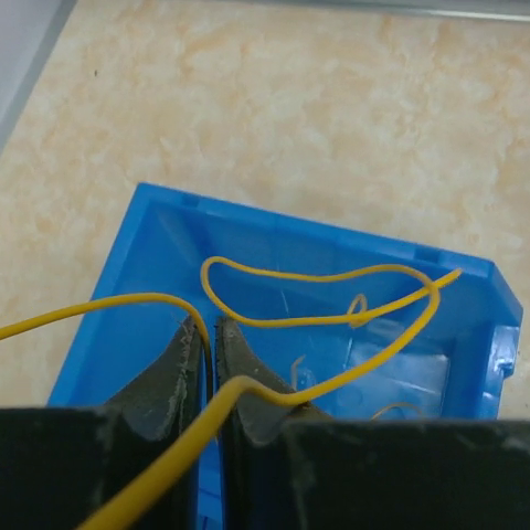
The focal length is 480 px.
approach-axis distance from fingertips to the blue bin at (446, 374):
0.072 meters
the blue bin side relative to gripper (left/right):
right
